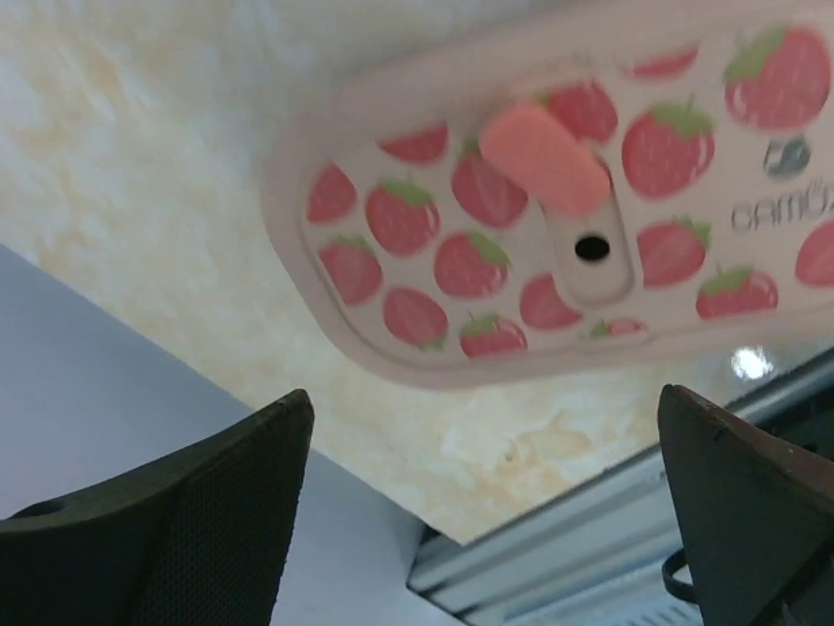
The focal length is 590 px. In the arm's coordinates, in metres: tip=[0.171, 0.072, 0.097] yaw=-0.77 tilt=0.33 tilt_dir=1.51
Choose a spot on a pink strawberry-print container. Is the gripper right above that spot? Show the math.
Pink strawberry-print container: at (788, 122)
Where the gripper would land: (515, 319)
Error right in the image: about 0.061 m
Error up in the image: about 0.063 m
Image right, in the arm's axes = (cos(yaw), sin(yaw)) = (cos(-0.77), sin(-0.77)) = (0.718, -0.696)
Image up, in the arm's axes = (-sin(yaw), cos(yaw)) = (0.696, 0.718)
Move = error right * image right + error up * image up = 0.061 * (0.718, -0.696) + 0.063 * (0.696, 0.718) = (0.088, 0.003) m
New position = tip + move = (0.171, 0.072) + (0.088, 0.003) = (0.259, 0.075) m
Distance to move = sqrt(0.088^2 + 0.003^2) = 0.088 m
Lined up (within 0.02 m)? 0.088 >= 0.02, so no
